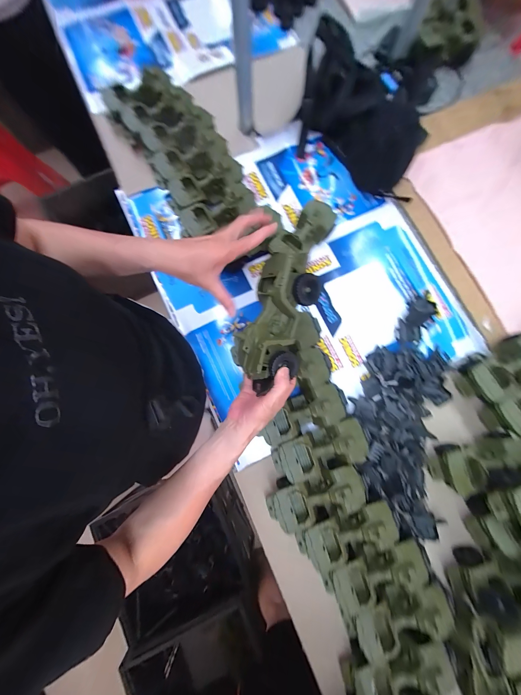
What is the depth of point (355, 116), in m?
0.561
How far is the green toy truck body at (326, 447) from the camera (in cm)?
50.2
